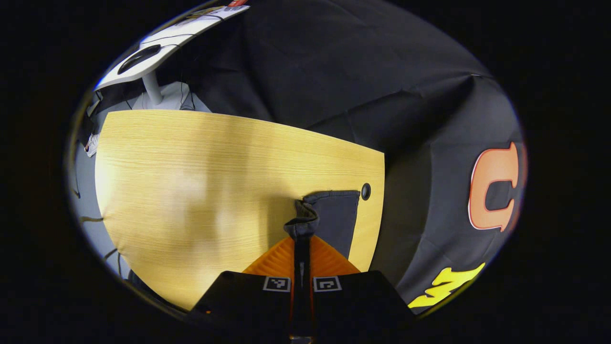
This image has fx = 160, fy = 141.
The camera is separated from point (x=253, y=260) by 20 cm.
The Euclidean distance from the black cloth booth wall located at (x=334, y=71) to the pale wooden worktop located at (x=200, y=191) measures 59 cm.
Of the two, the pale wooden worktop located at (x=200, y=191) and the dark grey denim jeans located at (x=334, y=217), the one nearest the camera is the pale wooden worktop.
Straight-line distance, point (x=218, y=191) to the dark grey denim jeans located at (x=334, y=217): 24 cm.
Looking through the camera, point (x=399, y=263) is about 35 cm away.
